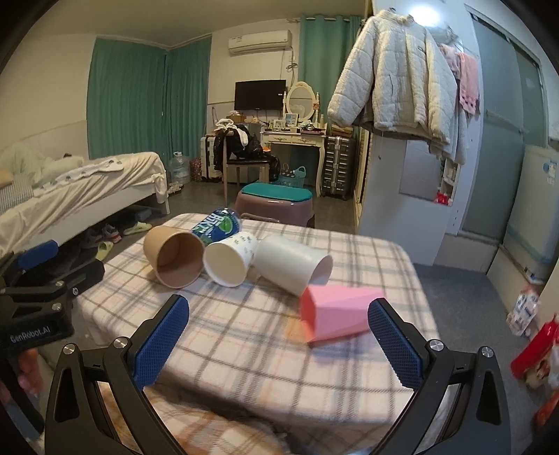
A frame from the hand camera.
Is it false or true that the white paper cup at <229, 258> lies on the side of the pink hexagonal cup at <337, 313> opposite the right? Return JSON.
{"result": "true"}
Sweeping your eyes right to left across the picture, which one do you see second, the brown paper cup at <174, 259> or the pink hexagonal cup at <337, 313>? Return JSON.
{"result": "the brown paper cup"}
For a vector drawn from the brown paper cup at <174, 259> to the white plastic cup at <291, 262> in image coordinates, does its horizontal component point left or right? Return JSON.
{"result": "right"}
